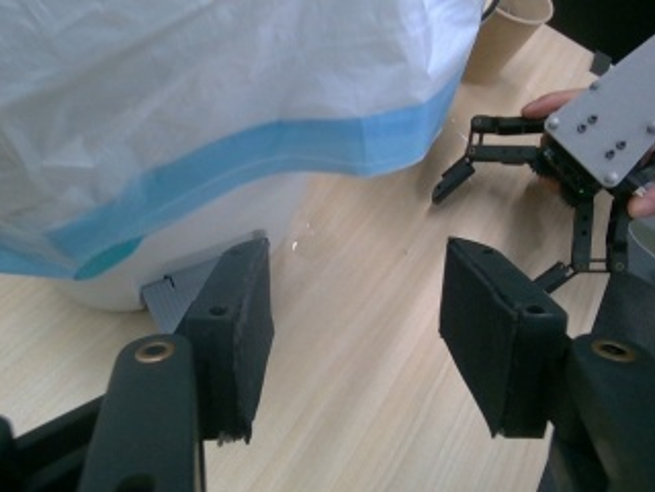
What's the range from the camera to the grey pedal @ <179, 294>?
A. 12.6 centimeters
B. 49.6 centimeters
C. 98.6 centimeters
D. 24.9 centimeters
D
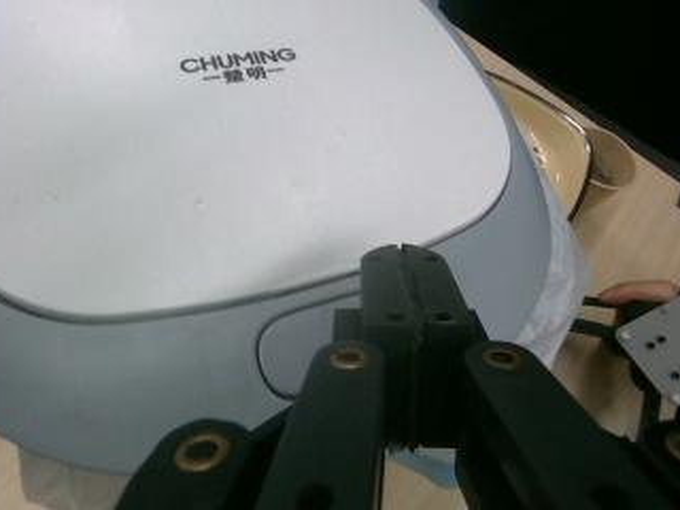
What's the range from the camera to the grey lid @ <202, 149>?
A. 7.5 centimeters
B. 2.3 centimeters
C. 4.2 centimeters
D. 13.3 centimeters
D
